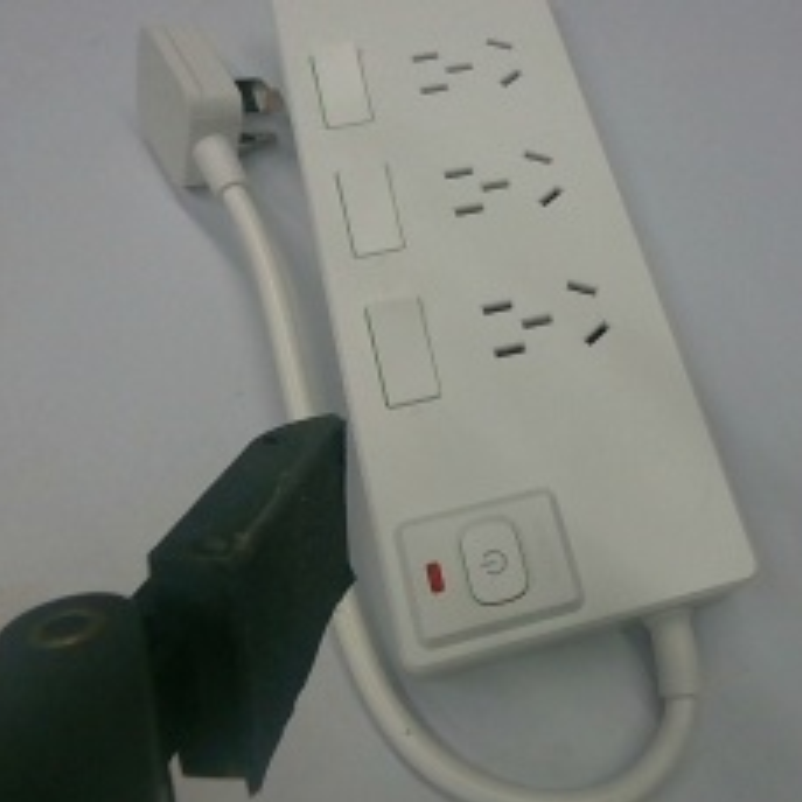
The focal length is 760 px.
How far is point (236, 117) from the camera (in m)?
0.216
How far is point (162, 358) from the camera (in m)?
0.216
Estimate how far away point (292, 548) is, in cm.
8.0
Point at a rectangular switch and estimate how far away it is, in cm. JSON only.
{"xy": [393, 316], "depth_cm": 19.6}
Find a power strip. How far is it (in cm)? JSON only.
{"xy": [555, 516], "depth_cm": 17.9}
